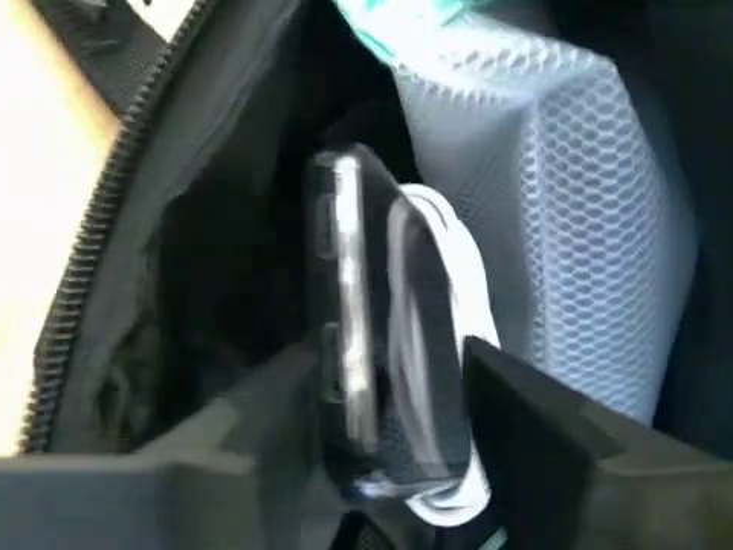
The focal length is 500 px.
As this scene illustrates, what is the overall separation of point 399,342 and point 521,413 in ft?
0.09

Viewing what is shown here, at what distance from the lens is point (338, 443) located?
0.09 meters

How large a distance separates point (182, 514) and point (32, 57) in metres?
0.13

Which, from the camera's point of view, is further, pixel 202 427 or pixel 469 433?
pixel 469 433

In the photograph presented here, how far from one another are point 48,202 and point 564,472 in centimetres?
12.2

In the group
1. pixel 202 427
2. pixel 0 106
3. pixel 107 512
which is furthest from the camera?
pixel 0 106

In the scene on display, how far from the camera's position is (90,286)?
0.09m

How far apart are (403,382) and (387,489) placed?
0.02 meters

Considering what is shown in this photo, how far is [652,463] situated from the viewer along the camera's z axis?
0.06 metres

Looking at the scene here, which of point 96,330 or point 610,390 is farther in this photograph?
point 610,390

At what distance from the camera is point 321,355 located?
0.10 metres

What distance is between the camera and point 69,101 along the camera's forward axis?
0.404 feet

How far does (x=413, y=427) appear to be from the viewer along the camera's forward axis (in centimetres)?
9.7

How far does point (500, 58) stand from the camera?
101 mm

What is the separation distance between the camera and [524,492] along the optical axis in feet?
0.26

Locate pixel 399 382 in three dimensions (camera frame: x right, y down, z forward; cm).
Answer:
(0.6, 2.1, 9.8)

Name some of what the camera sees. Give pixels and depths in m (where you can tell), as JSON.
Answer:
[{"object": "white mesh pouch", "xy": [579, 199]}, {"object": "white cable", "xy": [449, 268]}, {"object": "open zipper teeth", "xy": [90, 262], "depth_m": 0.089}]

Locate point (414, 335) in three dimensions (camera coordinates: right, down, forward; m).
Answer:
(0.010, 0.012, 0.101)
